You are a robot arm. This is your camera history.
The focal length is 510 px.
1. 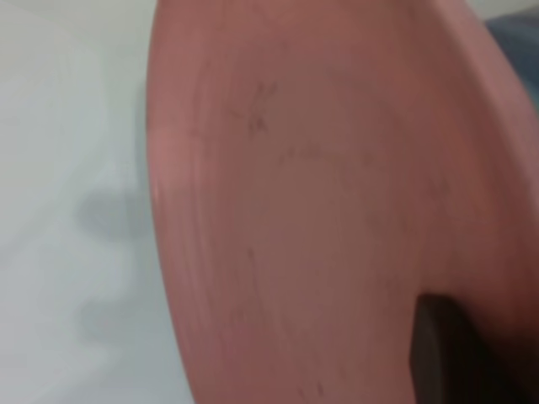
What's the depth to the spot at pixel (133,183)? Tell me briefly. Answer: 333 mm, roughly.
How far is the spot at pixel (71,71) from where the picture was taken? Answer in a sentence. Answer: It's roughly 320 mm from the lens.
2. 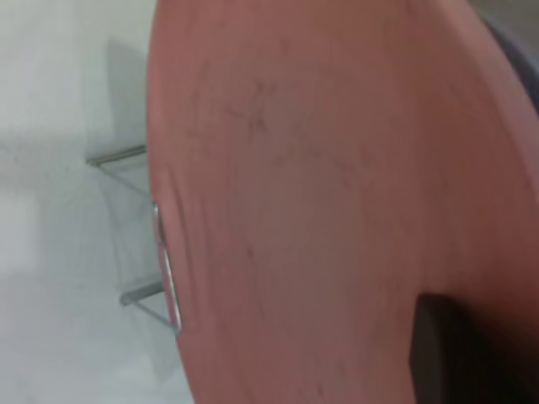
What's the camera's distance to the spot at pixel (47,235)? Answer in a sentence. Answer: The spot at pixel (47,235) sits about 293 mm away.
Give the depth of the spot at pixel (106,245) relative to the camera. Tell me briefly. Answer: Roughly 309 mm from the viewpoint.
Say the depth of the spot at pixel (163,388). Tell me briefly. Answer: Maybe 334 mm.
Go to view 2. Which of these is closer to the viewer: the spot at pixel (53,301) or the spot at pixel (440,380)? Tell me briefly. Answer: Closer: the spot at pixel (440,380)
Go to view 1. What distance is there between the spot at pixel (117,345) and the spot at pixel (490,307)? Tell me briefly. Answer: approx 272 mm
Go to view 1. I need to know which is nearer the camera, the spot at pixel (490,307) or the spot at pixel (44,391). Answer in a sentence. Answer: The closer one is the spot at pixel (490,307).
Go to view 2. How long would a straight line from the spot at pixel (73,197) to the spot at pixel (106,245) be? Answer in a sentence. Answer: It comes to 34 mm.
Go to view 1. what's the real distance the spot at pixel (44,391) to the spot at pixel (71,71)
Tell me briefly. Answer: Around 198 mm.
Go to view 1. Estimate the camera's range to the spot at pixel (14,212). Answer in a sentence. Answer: It's about 311 mm away.
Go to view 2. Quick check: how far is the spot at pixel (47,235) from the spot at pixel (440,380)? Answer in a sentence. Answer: The distance is about 256 mm.
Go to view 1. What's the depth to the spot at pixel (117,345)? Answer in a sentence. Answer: I'd estimate 331 mm.
